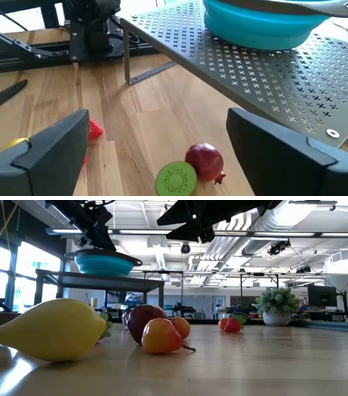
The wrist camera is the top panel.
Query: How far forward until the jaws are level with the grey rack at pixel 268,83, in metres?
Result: 0.143 metres
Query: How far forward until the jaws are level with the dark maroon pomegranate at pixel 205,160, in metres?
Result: 0.143 metres
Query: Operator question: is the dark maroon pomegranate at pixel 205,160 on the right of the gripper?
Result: Yes
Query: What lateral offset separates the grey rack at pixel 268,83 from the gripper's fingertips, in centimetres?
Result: 12.9 centimetres right
